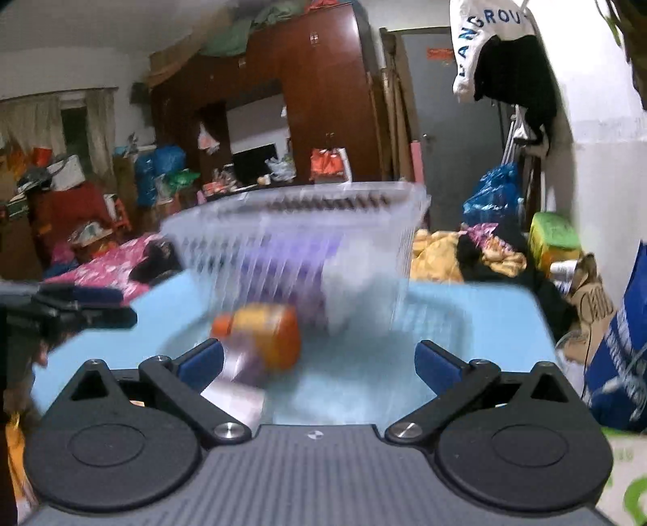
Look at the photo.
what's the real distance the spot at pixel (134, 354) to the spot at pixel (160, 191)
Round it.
About 316 centimeters
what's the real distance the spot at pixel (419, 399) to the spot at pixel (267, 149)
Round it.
About 308 centimeters
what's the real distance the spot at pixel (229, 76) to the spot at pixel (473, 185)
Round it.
About 257 centimeters
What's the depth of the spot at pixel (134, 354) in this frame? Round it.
About 30 centimeters
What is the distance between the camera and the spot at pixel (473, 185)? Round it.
About 236 centimeters
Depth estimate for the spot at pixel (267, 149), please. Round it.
About 290 centimeters
